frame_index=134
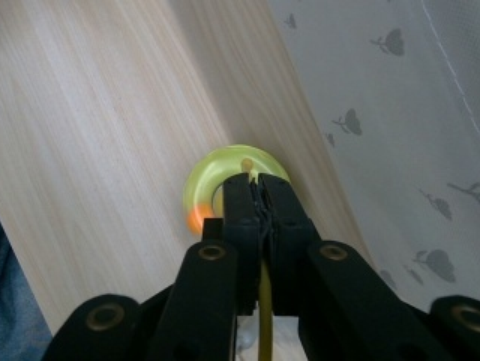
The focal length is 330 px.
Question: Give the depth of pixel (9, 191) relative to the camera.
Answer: About 294 mm

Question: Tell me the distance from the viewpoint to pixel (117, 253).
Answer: About 296 mm

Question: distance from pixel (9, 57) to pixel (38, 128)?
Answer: About 72 mm

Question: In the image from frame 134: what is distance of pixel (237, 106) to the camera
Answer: About 299 mm

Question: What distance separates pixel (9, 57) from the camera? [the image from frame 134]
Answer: About 293 mm

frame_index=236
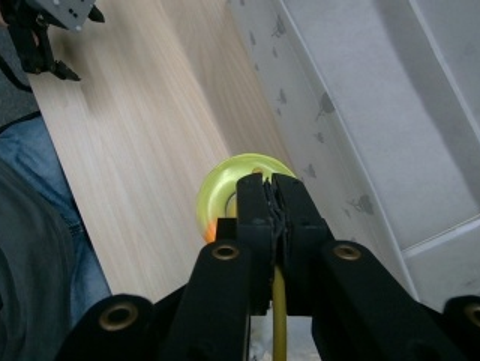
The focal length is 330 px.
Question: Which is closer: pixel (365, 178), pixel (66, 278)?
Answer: Pixel (365, 178)

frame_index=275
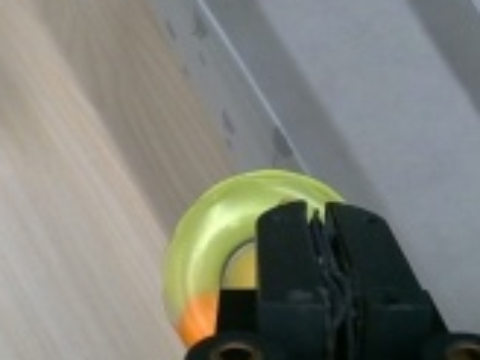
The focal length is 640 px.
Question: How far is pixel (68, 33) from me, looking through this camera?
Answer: About 570 mm

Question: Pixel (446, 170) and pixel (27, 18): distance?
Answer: About 391 mm

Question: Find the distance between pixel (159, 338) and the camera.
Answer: About 520 mm

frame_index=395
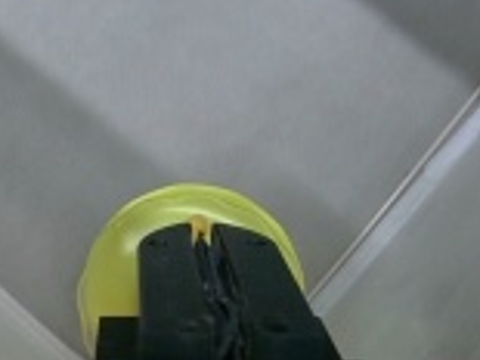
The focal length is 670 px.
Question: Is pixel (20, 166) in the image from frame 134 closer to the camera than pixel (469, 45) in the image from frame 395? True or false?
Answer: True

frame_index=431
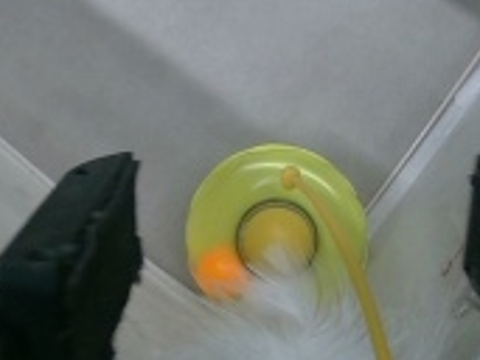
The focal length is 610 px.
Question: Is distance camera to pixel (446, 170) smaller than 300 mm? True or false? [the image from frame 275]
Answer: False

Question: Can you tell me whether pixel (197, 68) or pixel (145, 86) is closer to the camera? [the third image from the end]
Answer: Pixel (197, 68)

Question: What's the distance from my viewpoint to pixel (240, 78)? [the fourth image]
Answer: About 337 mm

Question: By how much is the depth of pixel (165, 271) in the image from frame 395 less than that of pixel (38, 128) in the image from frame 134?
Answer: 193 mm

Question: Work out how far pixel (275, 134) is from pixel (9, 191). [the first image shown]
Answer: About 254 mm

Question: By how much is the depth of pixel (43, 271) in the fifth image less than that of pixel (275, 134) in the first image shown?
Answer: 229 mm

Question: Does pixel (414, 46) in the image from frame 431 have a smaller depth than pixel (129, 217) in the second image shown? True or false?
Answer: True

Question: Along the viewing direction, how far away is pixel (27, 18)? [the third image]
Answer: About 571 mm

